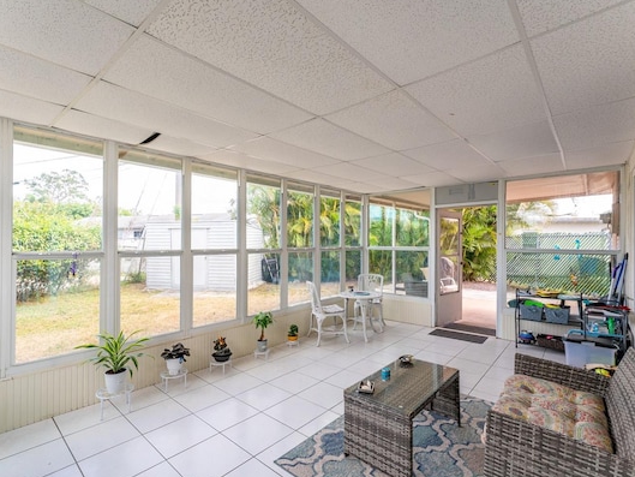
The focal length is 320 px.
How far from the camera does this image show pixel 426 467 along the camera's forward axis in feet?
7.17

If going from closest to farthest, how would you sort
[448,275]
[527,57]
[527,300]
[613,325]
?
1. [527,57]
2. [613,325]
3. [527,300]
4. [448,275]

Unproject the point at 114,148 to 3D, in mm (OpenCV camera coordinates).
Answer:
(-2056, -910, 3174)

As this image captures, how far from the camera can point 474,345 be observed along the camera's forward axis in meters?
4.89

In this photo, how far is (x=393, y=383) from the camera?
98.6 inches

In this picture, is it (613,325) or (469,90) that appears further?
(613,325)

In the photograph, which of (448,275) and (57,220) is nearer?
(57,220)

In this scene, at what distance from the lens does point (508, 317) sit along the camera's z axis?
5.17 meters

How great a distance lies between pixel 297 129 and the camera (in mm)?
2793

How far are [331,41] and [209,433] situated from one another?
112 inches

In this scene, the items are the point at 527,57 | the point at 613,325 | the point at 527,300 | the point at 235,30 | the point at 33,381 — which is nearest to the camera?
the point at 235,30

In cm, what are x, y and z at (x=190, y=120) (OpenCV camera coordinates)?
(-104, -95, 258)

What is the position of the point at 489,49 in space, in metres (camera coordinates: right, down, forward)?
(0.86, -0.95, 1.67)

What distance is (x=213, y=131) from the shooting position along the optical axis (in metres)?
2.85

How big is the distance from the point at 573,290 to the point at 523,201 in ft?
4.65

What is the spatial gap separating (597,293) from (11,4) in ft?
20.6

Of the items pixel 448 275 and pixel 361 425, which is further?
pixel 448 275

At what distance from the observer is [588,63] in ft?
5.95

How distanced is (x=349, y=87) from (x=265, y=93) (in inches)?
21.5

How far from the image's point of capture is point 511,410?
2.11m

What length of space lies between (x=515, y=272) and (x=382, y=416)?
4049mm

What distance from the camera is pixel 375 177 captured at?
497 cm

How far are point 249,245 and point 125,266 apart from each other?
1.66 m
